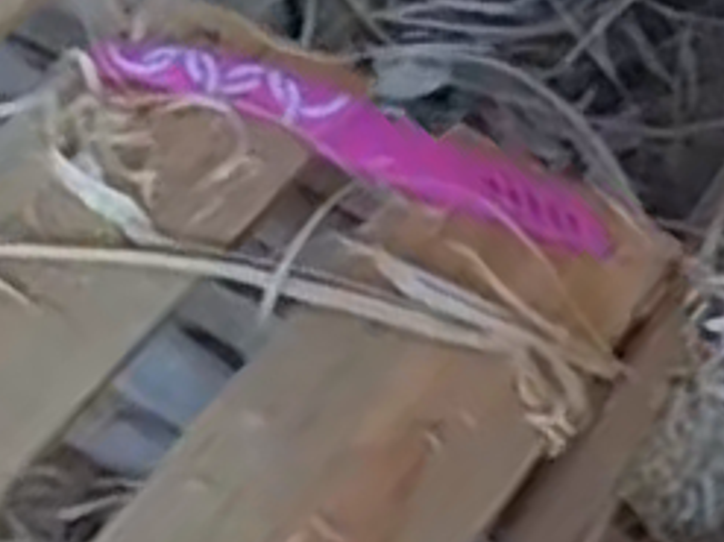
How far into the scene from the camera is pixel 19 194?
22.15 inches

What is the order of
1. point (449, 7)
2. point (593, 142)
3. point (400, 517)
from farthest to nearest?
point (449, 7) > point (593, 142) > point (400, 517)

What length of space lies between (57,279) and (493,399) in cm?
14.3

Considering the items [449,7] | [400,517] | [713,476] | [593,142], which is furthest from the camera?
[449,7]

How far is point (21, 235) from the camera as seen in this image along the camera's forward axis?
551mm

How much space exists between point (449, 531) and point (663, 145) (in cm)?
52.6

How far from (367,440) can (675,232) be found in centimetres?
41.6

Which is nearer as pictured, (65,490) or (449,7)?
(65,490)

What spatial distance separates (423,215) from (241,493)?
0.12m

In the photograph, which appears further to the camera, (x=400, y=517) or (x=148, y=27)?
(x=148, y=27)

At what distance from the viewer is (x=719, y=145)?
3.293ft

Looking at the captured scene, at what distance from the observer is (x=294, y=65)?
0.60m

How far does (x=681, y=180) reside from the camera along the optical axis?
0.99 metres

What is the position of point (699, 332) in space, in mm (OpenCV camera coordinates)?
(166, 30, 833)

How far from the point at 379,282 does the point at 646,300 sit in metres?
0.09

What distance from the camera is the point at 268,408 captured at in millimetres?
517

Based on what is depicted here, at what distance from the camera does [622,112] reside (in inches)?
40.68

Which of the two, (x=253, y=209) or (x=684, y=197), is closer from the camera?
(x=253, y=209)

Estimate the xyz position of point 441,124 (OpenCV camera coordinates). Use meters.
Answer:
(0.050, -0.093, 1.073)

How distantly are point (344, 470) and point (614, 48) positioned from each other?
0.62 meters

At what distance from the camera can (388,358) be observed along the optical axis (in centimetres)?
52.9

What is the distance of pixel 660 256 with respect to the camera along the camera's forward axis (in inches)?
22.15

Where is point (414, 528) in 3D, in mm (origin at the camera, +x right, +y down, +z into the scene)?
(16, 75, 501)
